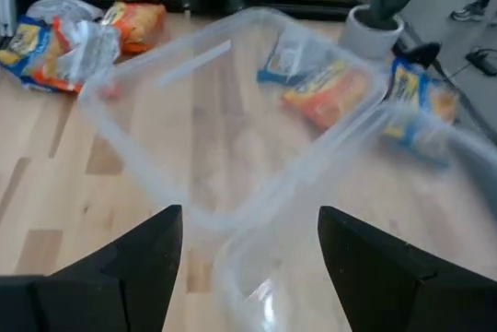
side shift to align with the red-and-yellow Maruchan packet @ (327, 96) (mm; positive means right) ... +140
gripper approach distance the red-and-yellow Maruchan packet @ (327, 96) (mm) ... 349
